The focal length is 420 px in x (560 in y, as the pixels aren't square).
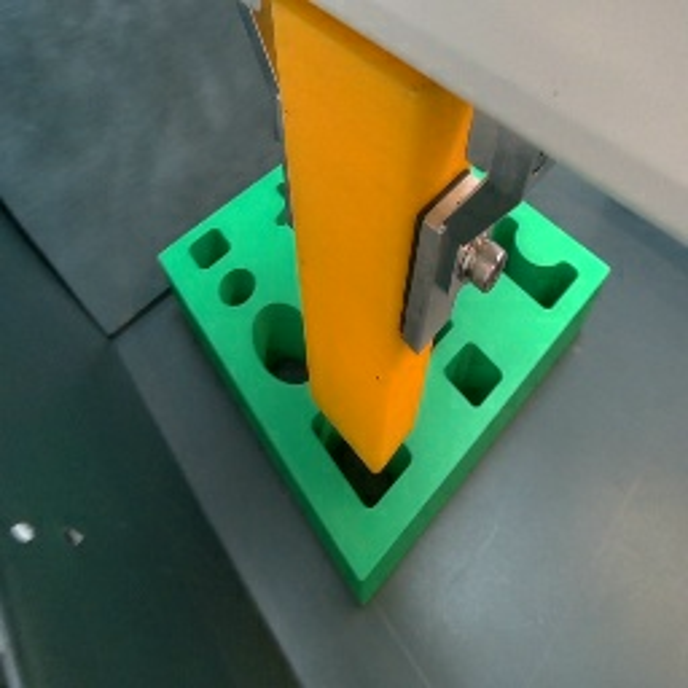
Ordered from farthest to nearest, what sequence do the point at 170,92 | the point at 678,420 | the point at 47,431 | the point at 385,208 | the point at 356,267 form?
1. the point at 170,92
2. the point at 678,420
3. the point at 47,431
4. the point at 356,267
5. the point at 385,208

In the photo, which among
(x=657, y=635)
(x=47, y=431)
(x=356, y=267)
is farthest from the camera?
(x=657, y=635)

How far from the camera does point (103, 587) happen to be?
160mm

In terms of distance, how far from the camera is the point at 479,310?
0.272 m

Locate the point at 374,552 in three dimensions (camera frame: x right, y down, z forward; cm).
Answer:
(2.0, 7.8, 21.2)

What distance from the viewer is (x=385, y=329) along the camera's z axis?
0.462 feet

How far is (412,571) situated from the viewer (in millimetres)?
251

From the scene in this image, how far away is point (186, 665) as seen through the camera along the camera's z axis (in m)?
0.171

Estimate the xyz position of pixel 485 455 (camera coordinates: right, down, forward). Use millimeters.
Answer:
(100, 54, 281)

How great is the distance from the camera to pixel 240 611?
0.233 m

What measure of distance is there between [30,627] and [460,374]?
23.8 centimetres

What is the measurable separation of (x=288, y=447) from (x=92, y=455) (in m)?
0.101

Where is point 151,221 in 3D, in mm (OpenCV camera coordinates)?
(-154, -79, 351)

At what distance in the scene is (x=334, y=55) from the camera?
3.84 inches

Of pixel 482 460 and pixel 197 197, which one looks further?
pixel 197 197

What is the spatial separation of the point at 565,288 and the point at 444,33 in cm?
27.1

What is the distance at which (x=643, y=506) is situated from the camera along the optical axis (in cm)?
25.9

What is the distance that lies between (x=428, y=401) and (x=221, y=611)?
14.1cm

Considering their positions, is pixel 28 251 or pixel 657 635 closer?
pixel 657 635

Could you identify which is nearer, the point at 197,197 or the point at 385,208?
the point at 385,208

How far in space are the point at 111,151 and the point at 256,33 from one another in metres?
0.264

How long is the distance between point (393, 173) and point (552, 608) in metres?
0.225

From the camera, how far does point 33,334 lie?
0.787 feet
